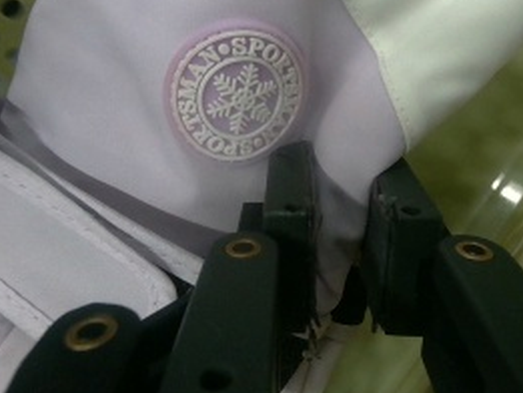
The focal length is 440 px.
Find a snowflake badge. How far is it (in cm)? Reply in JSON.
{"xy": [235, 77], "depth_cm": 9.0}
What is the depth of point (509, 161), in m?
0.163
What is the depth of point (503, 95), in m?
0.172
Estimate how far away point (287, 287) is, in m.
0.077
